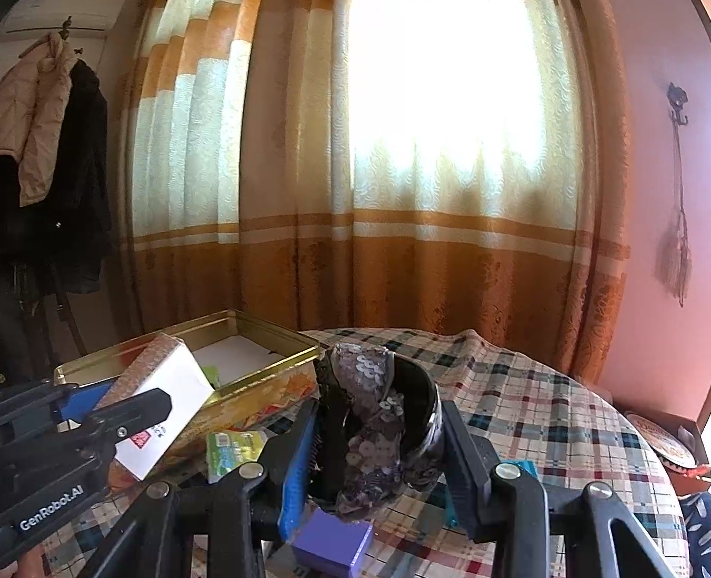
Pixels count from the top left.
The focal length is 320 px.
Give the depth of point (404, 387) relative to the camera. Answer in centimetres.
Its depth is about 10.6 centimetres.
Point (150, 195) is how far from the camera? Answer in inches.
It's about 46.1 inches away.
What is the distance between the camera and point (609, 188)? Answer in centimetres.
46.0 centimetres.
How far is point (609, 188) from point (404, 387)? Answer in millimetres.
approx 633 millimetres
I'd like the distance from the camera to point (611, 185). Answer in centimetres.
45.4 centimetres, roughly.
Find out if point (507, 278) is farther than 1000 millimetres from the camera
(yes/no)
No
